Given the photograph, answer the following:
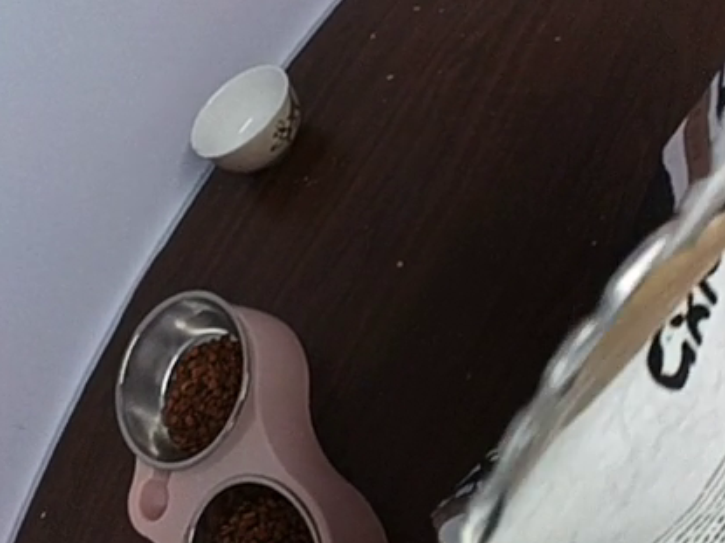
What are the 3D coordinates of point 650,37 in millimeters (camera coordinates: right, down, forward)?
(255, -217, 461)

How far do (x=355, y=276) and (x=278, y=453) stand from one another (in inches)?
6.40

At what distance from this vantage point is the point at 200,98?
2.102 ft

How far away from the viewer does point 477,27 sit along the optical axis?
0.565 m

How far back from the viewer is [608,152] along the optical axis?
16.77 inches

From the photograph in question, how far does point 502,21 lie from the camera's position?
0.553 m

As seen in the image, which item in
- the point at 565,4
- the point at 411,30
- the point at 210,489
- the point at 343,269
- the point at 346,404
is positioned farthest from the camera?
the point at 411,30

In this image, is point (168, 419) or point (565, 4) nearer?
point (168, 419)

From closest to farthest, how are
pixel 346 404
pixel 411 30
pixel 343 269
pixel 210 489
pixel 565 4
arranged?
pixel 210 489 → pixel 346 404 → pixel 343 269 → pixel 565 4 → pixel 411 30

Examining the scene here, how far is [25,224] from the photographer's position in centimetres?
52.7

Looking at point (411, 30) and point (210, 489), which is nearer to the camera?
point (210, 489)

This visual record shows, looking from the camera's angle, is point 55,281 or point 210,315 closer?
point 210,315

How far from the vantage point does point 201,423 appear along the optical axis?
43.9 cm

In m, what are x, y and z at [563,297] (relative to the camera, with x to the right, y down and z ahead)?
(0.138, 0.018, 0.388)

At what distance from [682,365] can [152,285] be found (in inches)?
22.48

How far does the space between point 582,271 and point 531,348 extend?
0.217ft

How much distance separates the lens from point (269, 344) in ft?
1.454

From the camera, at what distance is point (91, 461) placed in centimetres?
53.2

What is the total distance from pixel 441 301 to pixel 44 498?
474mm

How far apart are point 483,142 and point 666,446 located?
406 millimetres

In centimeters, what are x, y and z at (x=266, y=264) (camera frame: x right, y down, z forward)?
(-8.8, -0.7, 53.6)

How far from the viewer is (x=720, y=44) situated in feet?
1.391

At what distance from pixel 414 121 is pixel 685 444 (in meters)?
0.460
